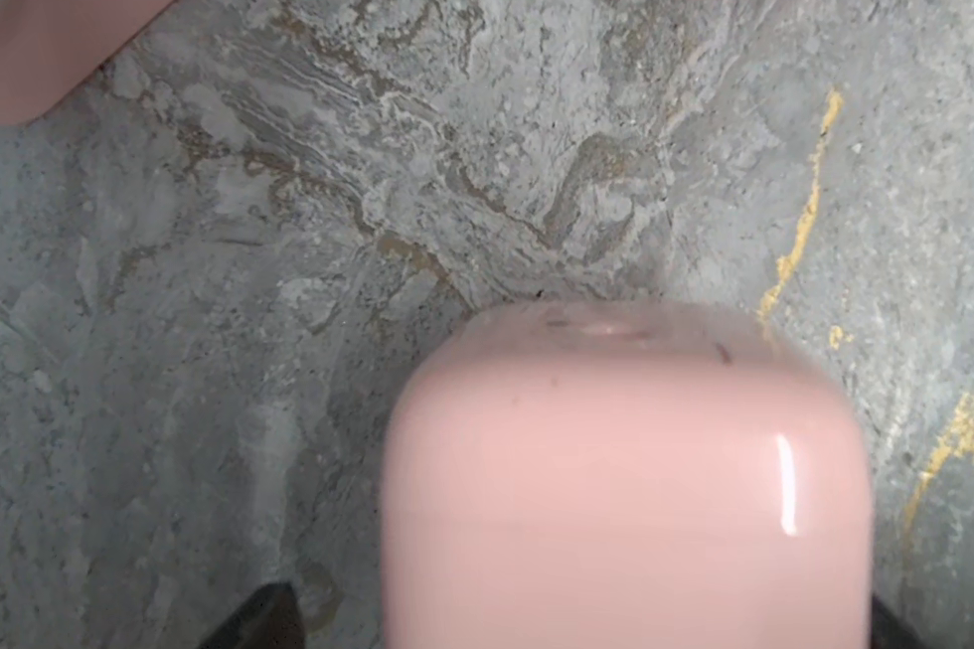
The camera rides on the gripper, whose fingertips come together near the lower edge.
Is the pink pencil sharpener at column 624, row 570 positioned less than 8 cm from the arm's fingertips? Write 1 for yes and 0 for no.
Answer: 1
